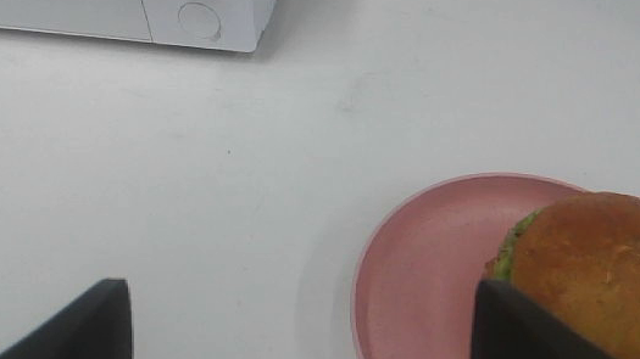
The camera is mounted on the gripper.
To line up with the burger at (x=608, y=271), the gripper must shift right.
Ignoring sideways offset, the burger at (x=608, y=271) is ahead of the fingertips along the tool axis by 146 mm.
The axial distance from the jaws to the round pink plate at (x=426, y=284) is 232 mm.
